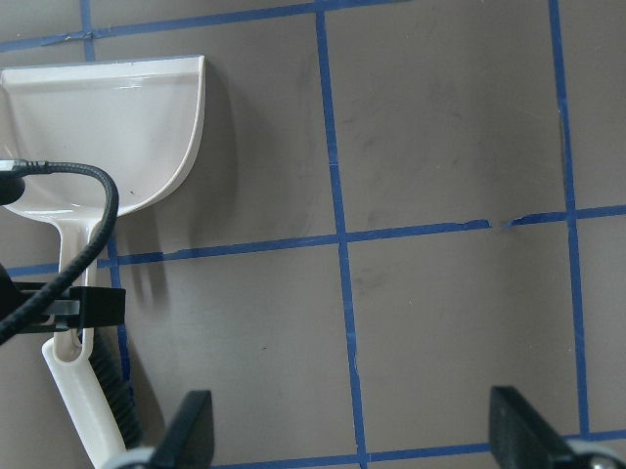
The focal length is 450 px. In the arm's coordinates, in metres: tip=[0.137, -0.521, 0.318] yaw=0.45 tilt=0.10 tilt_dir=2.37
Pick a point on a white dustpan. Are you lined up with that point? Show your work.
White dustpan: at (124, 117)
Spot straight below the gripper: (339, 291)
Gap right in the picture ~ -0.218 m
Gap up in the picture ~ 0.184 m
Picture right, in the arm's axes = (cos(yaw), sin(yaw)) = (cos(0.45), sin(0.45)) = (0.900, 0.435)
Picture up, in the arm's axes = (-sin(yaw), cos(yaw)) = (-0.435, 0.900)
Move = gap right * picture right + gap up * picture up = -0.218 * (0.900, 0.435) + 0.184 * (-0.435, 0.900) = (-0.276, 0.071) m
New position = tip + move = (0.137, -0.521) + (-0.276, 0.071) = (-0.139, -0.450) m
Length of the move = sqrt((-0.276)**2 + 0.071**2) = 0.285 m
Lined up (within 0.02 m)? 0.285 >= 0.02, so no
